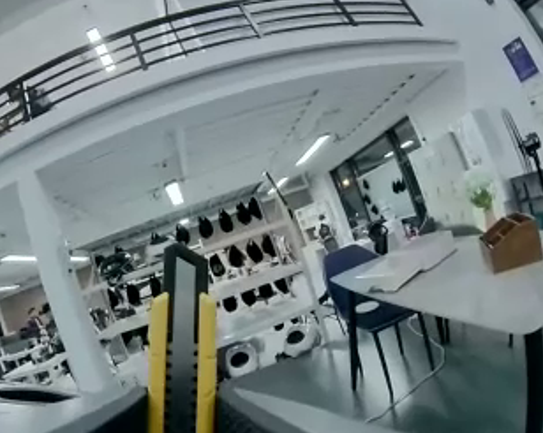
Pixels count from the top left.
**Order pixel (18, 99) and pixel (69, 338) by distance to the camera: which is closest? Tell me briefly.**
Looks like pixel (69, 338).

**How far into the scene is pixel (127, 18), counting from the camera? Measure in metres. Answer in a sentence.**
I'd estimate 2.73 m.

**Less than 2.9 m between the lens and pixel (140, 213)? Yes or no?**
No.

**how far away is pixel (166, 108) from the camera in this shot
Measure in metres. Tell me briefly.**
2.22 m or so.

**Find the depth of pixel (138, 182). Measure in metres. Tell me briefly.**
3.88 m.

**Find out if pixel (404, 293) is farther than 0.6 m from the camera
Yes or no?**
Yes.

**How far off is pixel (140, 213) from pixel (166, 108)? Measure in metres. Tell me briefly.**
approx 3.18 m

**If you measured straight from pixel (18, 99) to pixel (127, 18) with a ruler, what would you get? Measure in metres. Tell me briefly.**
Around 1.73 m, point to point.

